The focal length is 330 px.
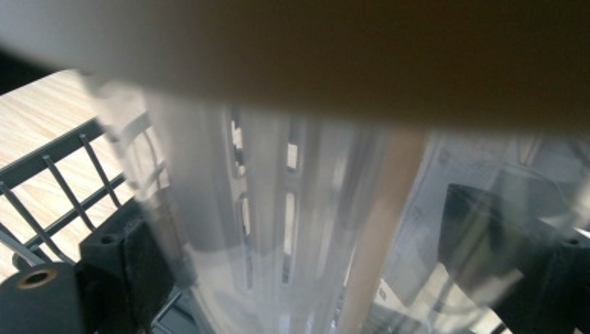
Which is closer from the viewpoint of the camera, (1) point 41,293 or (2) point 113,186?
(1) point 41,293

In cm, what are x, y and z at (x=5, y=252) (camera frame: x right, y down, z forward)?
(-20.3, 6.0, 22.5)

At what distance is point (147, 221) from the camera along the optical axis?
0.232 feet

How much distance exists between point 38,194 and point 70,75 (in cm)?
21.1

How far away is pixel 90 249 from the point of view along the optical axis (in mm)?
61

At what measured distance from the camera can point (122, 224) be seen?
2.65 inches

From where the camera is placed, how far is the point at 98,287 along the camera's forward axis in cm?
6.2

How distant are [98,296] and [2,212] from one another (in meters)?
0.268

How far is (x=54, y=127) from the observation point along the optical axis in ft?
1.083

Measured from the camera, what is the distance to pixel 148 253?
0.071 meters

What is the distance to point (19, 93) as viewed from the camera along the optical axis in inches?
14.66

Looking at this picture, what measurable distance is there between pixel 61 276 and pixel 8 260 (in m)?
0.230

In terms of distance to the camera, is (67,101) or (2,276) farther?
(67,101)

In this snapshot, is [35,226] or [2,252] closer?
[35,226]

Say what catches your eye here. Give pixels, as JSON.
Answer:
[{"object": "jar", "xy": [282, 217]}]

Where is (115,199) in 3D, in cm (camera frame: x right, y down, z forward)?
(-10.6, 1.9, 19.2)

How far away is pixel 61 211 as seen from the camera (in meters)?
0.253

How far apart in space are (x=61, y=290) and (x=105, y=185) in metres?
0.147
